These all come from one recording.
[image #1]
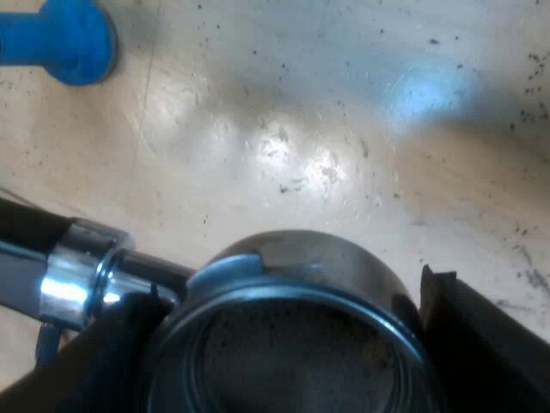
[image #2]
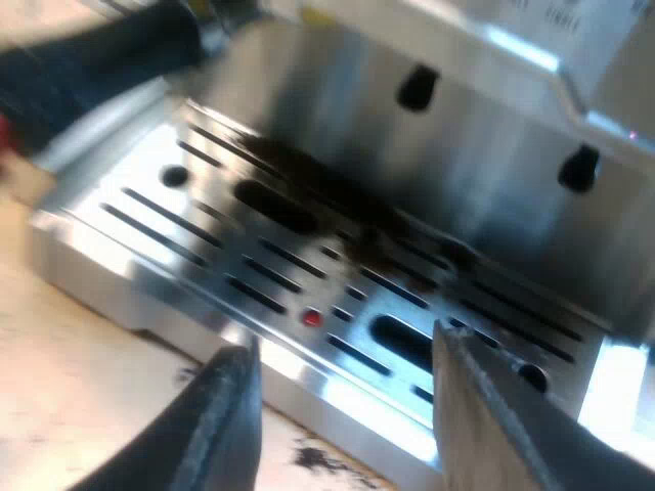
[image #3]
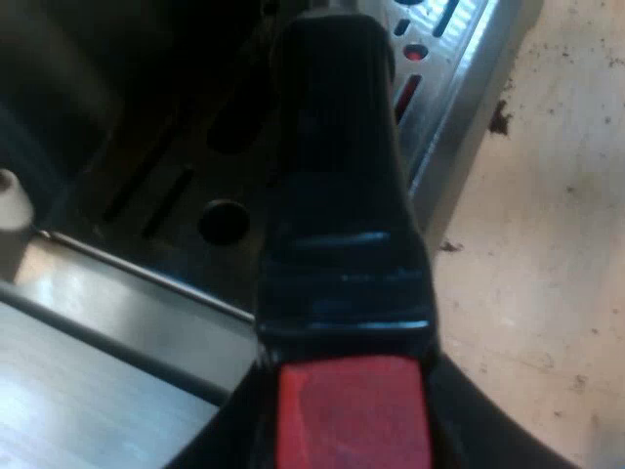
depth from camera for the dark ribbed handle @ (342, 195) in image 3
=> 0.092 m
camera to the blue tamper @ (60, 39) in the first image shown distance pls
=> 0.280 m
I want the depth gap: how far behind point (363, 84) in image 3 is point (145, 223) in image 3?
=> 0.110 m
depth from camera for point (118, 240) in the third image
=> 0.212 m
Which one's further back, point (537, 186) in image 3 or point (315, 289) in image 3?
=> point (537, 186) in image 3
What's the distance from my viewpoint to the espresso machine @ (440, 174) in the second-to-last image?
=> 0.345 m
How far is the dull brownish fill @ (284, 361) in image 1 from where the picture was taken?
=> 0.126 m
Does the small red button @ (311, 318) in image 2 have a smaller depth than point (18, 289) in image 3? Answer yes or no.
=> no
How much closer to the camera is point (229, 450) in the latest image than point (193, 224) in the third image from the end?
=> 0.237 m
